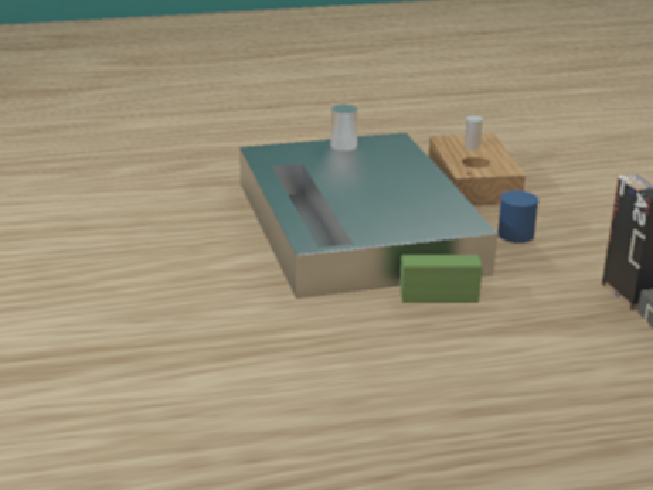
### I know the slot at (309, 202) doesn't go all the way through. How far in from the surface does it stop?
0.027 meters

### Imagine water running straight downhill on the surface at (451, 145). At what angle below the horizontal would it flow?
0 degrees

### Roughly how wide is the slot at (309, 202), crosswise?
0.026 meters

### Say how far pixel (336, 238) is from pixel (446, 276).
0.100 meters

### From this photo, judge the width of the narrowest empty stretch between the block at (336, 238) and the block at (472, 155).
0.014 meters

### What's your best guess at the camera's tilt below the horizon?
27 degrees

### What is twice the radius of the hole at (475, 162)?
0.024 meters

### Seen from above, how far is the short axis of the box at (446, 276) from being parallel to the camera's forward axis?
2 degrees

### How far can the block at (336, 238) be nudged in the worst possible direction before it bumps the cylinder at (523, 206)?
0.028 meters

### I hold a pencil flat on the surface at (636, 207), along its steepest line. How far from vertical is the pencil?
0 degrees

